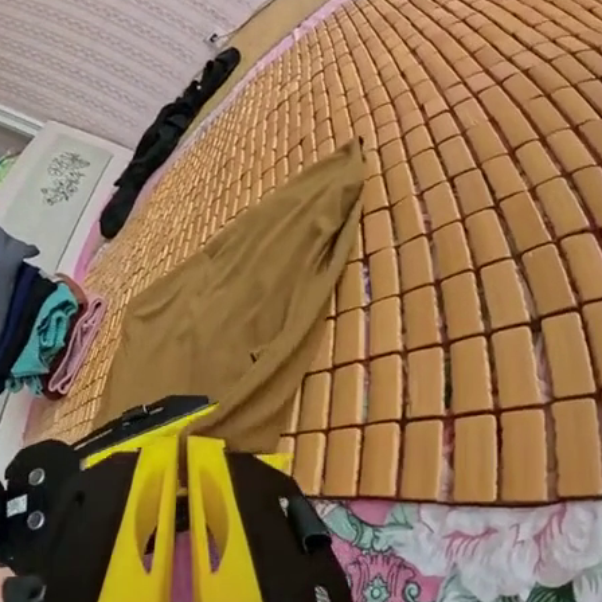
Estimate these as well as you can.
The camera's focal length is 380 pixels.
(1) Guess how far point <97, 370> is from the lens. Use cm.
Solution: 64.0 centimeters
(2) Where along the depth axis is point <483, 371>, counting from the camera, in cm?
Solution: 18.9 centimeters
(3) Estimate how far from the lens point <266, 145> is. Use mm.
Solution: 567 millimeters
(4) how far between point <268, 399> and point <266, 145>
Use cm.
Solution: 43.0 centimeters
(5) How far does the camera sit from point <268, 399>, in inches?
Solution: 10.2 inches
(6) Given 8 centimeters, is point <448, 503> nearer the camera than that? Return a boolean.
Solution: False
